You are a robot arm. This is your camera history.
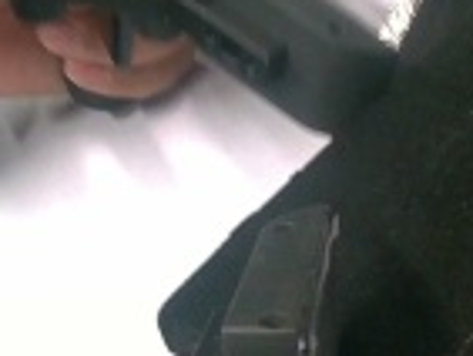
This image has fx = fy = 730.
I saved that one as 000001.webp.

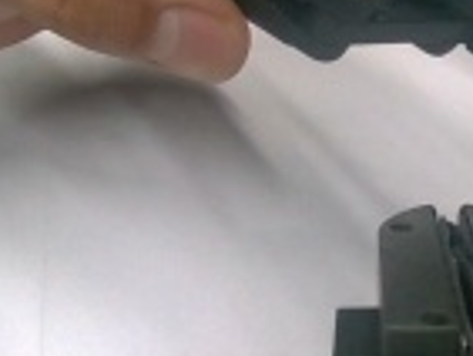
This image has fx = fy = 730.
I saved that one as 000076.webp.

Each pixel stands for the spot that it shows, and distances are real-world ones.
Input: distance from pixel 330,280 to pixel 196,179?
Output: Approximately 0.050 m
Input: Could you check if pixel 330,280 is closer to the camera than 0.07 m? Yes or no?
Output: No
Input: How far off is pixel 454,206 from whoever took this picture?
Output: Approximately 0.178 m
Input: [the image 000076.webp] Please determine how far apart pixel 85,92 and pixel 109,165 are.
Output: Approximately 0.034 m
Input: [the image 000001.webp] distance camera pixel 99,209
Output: Approximately 0.231 m
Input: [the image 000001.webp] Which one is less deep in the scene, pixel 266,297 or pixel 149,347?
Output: Pixel 266,297
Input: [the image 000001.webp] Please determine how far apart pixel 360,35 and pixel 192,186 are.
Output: Approximately 0.083 m
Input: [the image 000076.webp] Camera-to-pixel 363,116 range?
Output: Approximately 0.207 m
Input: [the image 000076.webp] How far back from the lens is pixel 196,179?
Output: Approximately 0.200 m
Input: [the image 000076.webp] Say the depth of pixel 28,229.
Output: Approximately 0.197 m
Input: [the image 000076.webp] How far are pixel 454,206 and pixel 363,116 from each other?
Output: Approximately 0.042 m
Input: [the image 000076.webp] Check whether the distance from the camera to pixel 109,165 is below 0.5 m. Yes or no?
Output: Yes
